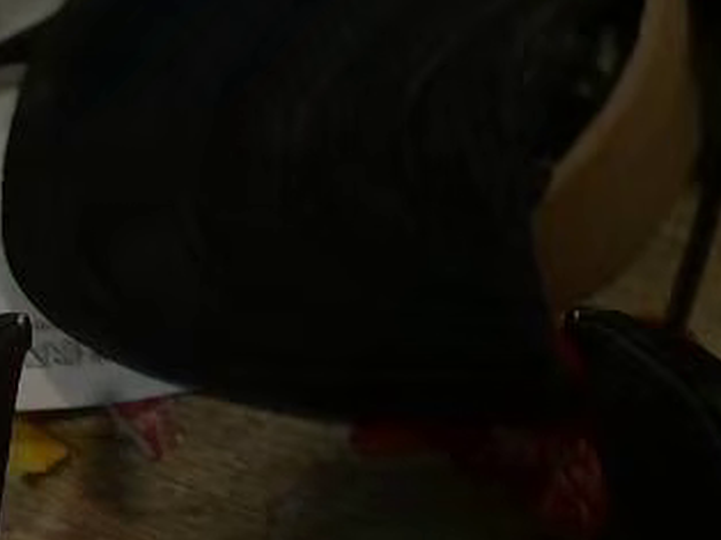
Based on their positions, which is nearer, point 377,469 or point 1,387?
point 1,387

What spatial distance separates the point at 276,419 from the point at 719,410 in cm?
10.4

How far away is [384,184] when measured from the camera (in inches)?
4.81

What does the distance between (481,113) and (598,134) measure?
0.069 feet

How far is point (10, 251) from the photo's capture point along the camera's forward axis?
151mm

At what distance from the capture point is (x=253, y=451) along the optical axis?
175 millimetres

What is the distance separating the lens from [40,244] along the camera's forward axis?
14.8 cm

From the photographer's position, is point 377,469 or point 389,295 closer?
point 389,295

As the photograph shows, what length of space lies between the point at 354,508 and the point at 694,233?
0.07m

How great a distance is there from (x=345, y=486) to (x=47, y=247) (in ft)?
0.22

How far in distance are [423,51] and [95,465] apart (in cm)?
10.7

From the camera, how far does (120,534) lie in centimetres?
17.4

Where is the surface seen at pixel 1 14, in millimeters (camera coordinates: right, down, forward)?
(-85, -61, 209)

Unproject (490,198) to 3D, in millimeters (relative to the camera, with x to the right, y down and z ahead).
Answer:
(15, -9, 115)

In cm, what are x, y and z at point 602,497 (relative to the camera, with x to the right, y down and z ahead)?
(3.3, 3.1, 13.7)

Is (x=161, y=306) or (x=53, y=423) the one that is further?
(x=53, y=423)

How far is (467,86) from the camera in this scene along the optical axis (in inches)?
4.83

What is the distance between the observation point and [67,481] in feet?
0.60

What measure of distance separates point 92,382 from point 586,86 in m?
0.09

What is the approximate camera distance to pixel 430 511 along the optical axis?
16.0cm

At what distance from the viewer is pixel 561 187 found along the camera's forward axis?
5.19 inches
